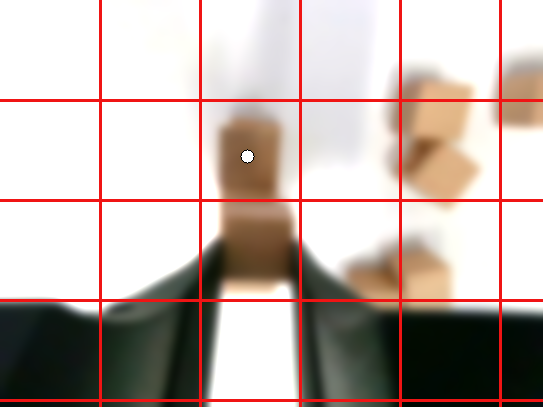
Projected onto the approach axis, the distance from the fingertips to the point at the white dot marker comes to 4 cm.
